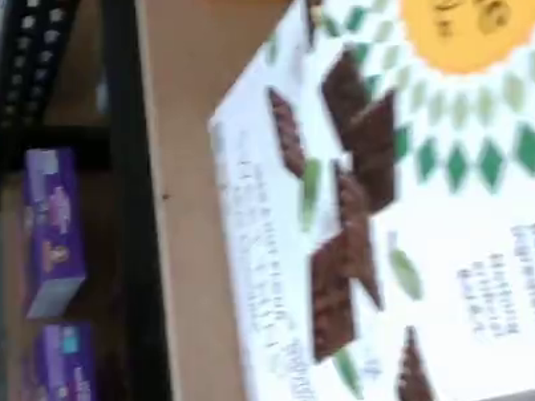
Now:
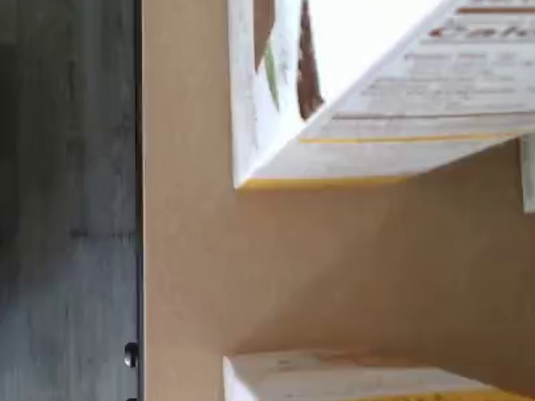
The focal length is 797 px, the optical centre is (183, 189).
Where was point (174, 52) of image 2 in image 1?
[198, 333]
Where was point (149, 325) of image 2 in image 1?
out of view
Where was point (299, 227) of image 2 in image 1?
out of view
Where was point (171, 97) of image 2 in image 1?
[200, 370]
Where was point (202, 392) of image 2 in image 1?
out of view
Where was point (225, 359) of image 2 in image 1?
out of view
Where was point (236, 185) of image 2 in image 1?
out of view
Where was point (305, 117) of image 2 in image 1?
out of view
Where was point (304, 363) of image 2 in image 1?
out of view
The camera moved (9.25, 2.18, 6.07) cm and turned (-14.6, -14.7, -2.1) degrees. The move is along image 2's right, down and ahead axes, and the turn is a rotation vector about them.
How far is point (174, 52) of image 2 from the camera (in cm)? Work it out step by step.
Match in image 1: (198, 333)
Lens distortion: small
With the camera's turn undone = (198, 333) rotated by (14.6, 14.7, 2.1) degrees = (406, 133)
Shift in x = 406 - 174 = 232 px
Pixels from centre = 406 - 183 = 223 px
Depth = (focal length · move right - pixels from centre · move ahead) / shift = (797 · 9.25 - 223 · 6.07) / 232 = (7372.25 - 1353.61) / 232 = 6018.64 / 232 = 25.9 cm
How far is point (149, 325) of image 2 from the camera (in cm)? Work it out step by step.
Match in image 1: out of view, so can't triangulate
Estimated depth ≈ 25.0 cm
